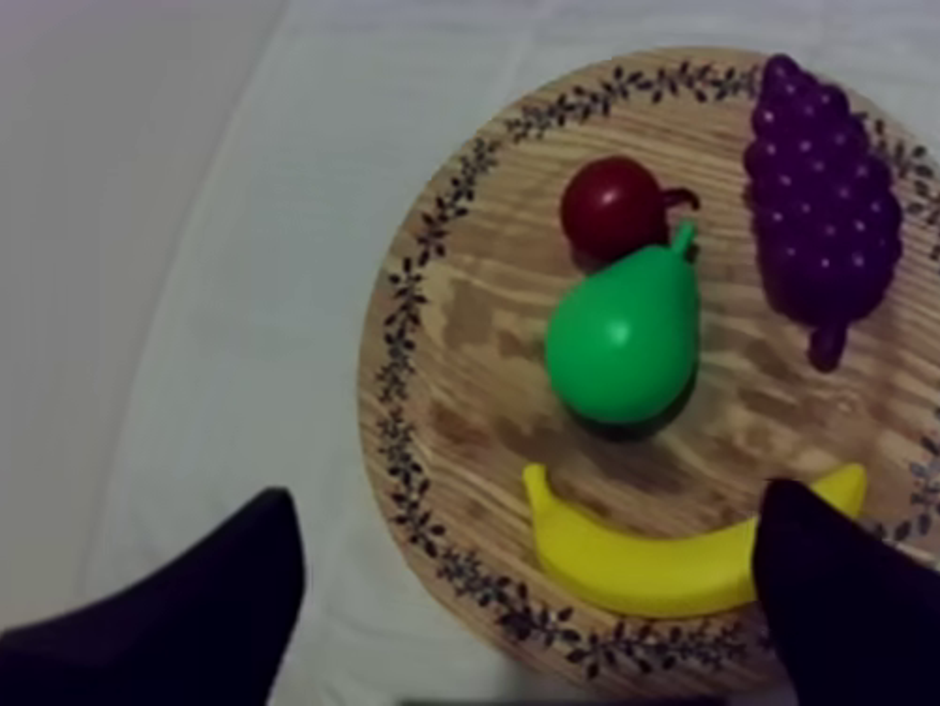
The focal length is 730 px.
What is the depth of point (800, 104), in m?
0.298
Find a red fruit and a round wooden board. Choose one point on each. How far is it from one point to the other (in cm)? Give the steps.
Red fruit: at (616, 201), depth ~ 32.6 cm
Round wooden board: at (462, 415), depth ~ 38.0 cm
Offset in the image plane ~ 12.6 cm
Depth offset = 38.0 - 32.6 = 5.4 cm
Total distance = sqrt(offset in the image plane**2 + depth offset**2) = sqrt(12.6**2 + 5.4**2) = 13.7 cm
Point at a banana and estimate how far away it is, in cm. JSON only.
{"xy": [646, 577], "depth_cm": 28.5}
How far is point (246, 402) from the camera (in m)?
0.449
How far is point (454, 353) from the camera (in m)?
0.390
